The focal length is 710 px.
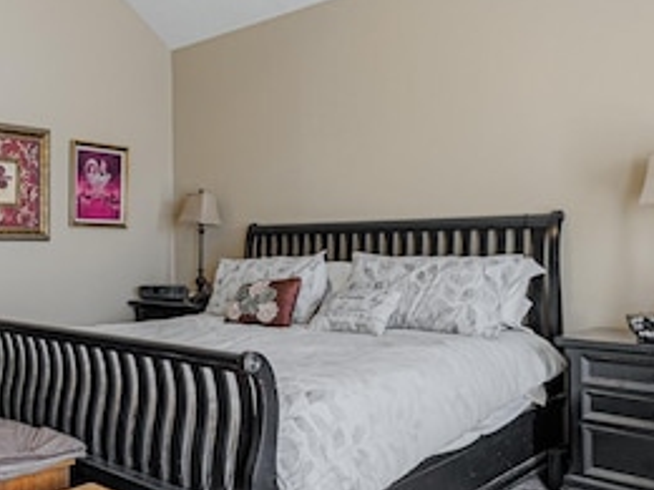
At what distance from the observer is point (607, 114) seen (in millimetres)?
3912

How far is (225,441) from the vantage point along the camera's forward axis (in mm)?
2117

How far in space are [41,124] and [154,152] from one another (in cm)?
106

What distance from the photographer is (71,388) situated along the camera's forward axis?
8.55ft

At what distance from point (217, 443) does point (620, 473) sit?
1.98m

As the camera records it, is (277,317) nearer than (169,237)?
Yes

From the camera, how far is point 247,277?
4.26 m

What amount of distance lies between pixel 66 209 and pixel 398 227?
233cm

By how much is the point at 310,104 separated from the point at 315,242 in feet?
3.14

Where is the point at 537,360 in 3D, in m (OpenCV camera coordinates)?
(0.93, 0.54, 3.55)

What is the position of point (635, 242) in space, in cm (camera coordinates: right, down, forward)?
(146, -1, 384)

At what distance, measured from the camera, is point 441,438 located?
2.74 meters

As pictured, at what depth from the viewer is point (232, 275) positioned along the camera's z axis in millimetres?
4354

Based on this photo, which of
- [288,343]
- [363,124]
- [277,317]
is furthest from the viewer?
[363,124]

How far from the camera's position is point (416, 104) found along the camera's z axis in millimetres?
4490

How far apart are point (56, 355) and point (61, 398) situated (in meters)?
0.17

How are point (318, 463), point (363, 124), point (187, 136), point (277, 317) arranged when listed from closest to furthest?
point (318, 463) < point (277, 317) < point (363, 124) < point (187, 136)

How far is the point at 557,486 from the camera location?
3603 millimetres

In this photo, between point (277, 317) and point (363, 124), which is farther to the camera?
point (363, 124)

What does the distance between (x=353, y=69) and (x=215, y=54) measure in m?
1.28

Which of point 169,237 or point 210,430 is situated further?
point 169,237

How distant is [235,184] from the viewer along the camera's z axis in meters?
5.34

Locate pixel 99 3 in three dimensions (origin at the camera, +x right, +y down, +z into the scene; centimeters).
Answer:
(-172, -181, 511)
